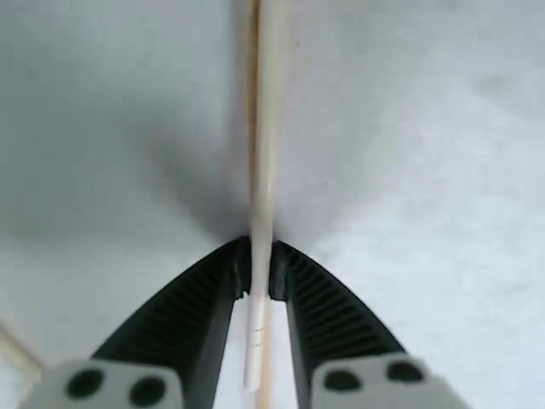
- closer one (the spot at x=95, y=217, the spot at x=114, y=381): The spot at x=114, y=381.
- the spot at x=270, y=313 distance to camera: 14 centimetres.
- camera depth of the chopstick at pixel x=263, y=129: 11 centimetres.
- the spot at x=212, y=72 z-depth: 10 centimetres.
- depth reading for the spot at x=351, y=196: 11 centimetres.
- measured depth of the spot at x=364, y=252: 12 centimetres.
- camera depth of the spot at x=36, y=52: 10 centimetres.
